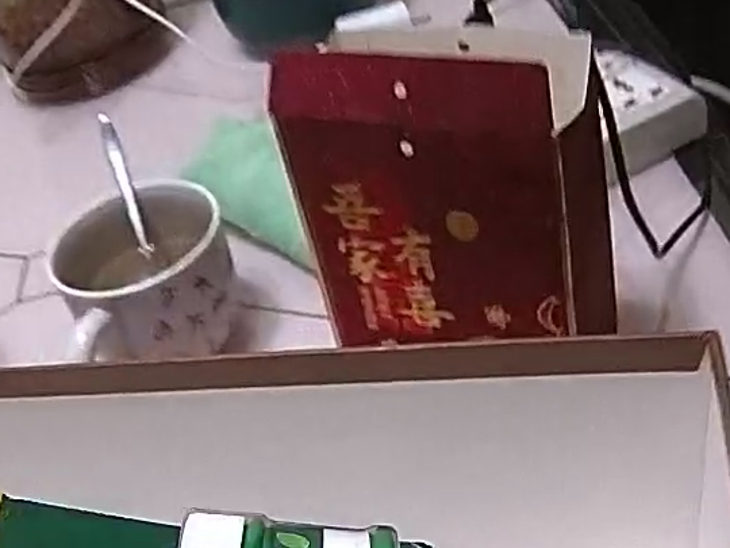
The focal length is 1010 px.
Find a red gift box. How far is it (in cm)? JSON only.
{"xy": [445, 163], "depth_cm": 32.8}
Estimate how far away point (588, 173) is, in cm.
33.0
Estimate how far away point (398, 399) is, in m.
0.297
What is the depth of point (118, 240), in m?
0.496
